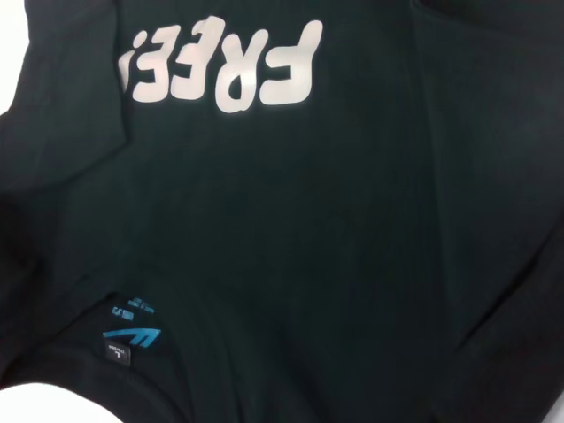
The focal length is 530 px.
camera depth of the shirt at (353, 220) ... 24 cm.
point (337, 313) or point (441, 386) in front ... Point (441, 386).
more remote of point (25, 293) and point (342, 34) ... Point (25, 293).
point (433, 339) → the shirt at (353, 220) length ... 6 cm.
